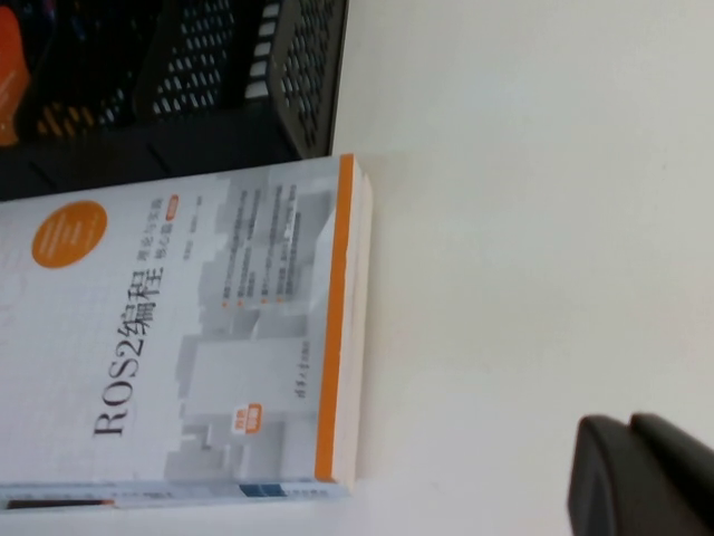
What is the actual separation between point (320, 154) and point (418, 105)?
0.079m

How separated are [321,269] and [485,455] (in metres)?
0.127

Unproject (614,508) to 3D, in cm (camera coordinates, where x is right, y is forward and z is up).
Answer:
(3.3, 8.8, -2.9)

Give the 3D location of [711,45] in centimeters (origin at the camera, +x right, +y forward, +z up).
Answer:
(22.3, 42.7, 14.9)

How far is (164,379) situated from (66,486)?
0.228ft

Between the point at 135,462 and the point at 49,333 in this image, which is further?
the point at 49,333

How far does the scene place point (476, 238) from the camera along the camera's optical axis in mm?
395

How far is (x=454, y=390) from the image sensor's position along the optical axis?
0.349m

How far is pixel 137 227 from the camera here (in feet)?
1.360

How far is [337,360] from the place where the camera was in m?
0.333

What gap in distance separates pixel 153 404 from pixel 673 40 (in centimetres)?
38.7

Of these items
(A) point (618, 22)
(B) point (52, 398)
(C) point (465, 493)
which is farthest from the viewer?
(A) point (618, 22)

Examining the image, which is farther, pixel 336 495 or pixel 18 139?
pixel 18 139

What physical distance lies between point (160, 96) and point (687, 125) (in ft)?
1.039

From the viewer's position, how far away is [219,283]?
0.382 metres

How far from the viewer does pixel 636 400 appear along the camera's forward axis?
323 millimetres

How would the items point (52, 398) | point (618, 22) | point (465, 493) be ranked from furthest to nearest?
point (618, 22) > point (52, 398) > point (465, 493)

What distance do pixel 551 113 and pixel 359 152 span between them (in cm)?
12.5

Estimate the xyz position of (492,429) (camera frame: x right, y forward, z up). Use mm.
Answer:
(68, 334, -72)

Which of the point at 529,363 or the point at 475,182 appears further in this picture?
the point at 475,182

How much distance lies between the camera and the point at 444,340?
36.6cm

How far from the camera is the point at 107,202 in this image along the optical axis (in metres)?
0.428

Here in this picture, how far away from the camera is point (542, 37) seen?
1.540 ft
